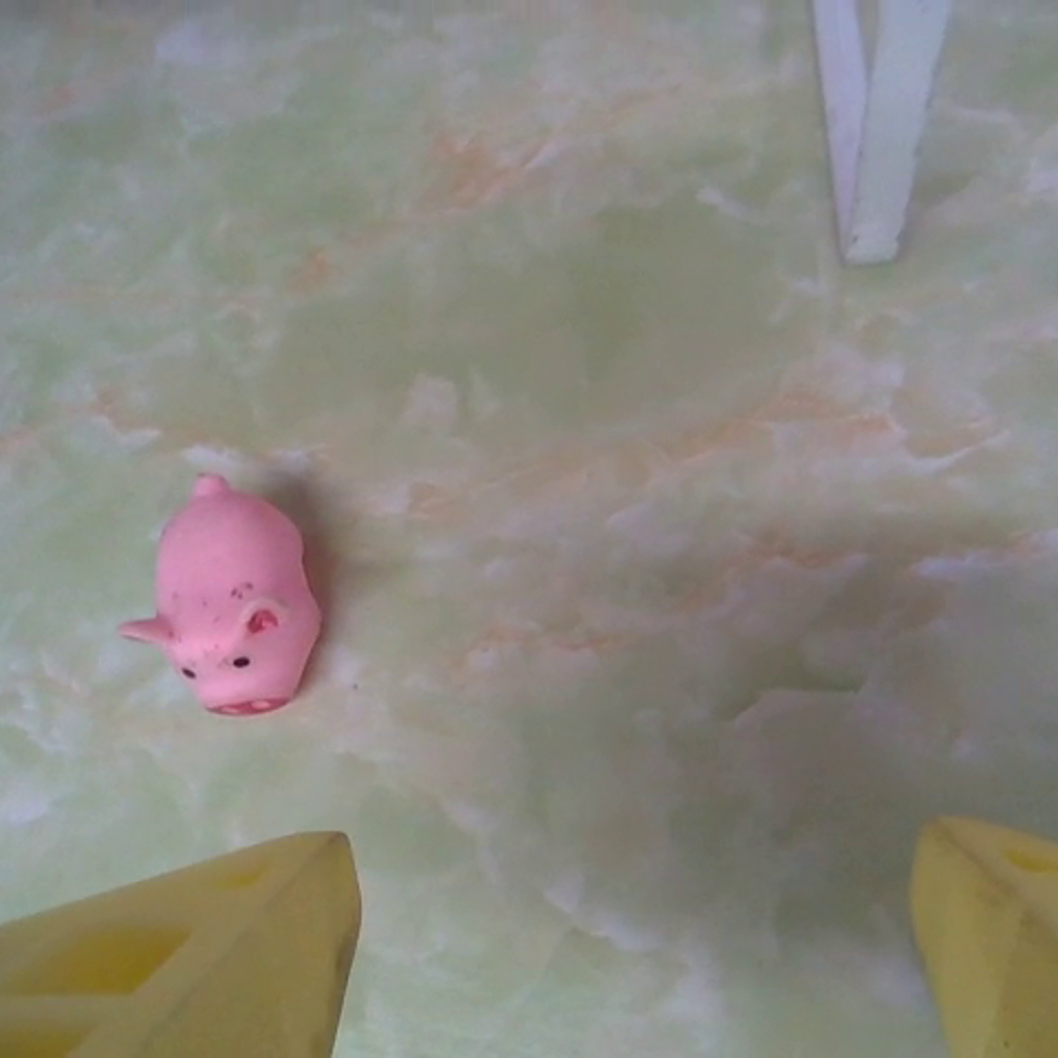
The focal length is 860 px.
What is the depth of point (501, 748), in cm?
17.9
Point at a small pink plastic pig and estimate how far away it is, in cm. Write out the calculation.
Pixel: (239, 618)
Edges: (194, 681), (279, 510)
Size in the image = sqrt((279 - 194)^2 + (681 - 510)^2) = 191 px
Physical size ≈ 4.0 cm
Distance = focal length * physical size / size in the image = 860 * 4.0 / 191 = 18.0 cm
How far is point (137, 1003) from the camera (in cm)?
6.3
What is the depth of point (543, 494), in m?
0.197
